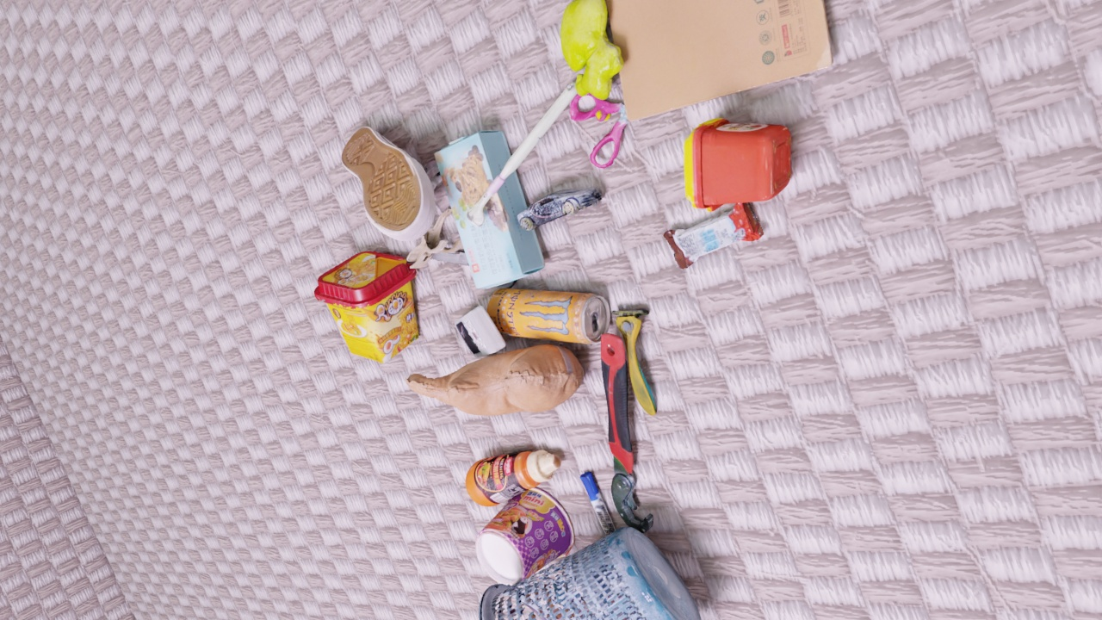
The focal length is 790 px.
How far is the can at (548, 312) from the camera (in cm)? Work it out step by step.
Edge pixels: (487, 312), (611, 319)
Real span ≈ 14.6 cm
Apparent span = √((611 - 487)² + (319 - 312)²) = 124 px
Depth = focal length · real span / apparent span = 790 · 14.6 / 124 = 93.0 cm
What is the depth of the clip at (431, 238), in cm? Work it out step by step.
Edge pixels: (406, 260), (461, 245)
Real span ≈ 7.3 cm
Apparent span = √((461 - 406)² + (260 - 245)²) = 57 px
Depth = focal length · real span / apparent span = 790 · 7.3 / 57 = 101.2 cm
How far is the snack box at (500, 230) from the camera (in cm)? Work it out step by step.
Edge pixels: (467, 136), (512, 282)
Real span ≈ 17.9 cm
Apparent span = √((512 - 467)² + (282 - 136)²) = 153 px
Depth = focal length · real span / apparent span = 790 · 17.9 / 153 = 92.4 cm
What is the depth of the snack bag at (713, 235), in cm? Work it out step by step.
Edge pixels: (672, 250), (756, 217)
Real span ≈ 9.0 cm
Apparent span = √((756 - 672)² + (250 - 217)²) = 90 px
Depth = focal length · real span / apparent span = 790 · 9.0 / 90 = 79.0 cm
